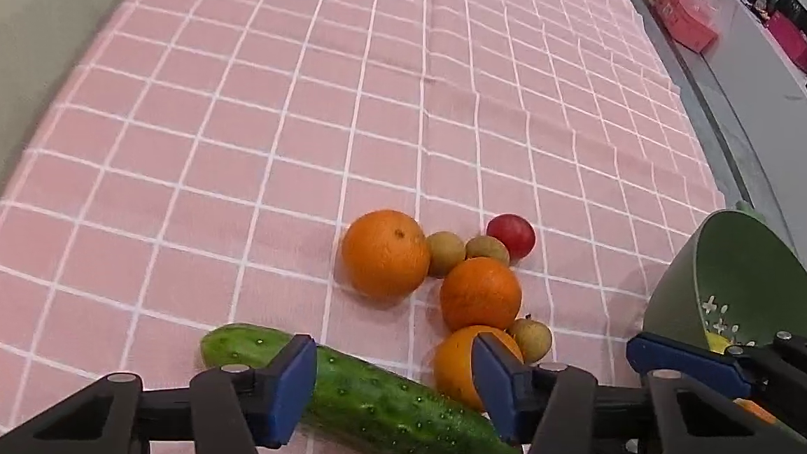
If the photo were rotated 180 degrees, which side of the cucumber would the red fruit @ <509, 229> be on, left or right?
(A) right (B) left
(B) left
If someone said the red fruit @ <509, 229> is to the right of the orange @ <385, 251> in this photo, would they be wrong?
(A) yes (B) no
(B) no
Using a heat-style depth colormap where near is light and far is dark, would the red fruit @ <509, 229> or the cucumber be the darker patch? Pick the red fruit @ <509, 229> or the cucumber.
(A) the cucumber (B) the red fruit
(B) the red fruit
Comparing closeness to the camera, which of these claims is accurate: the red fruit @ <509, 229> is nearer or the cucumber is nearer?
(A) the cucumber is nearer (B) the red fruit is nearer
(A) the cucumber is nearer
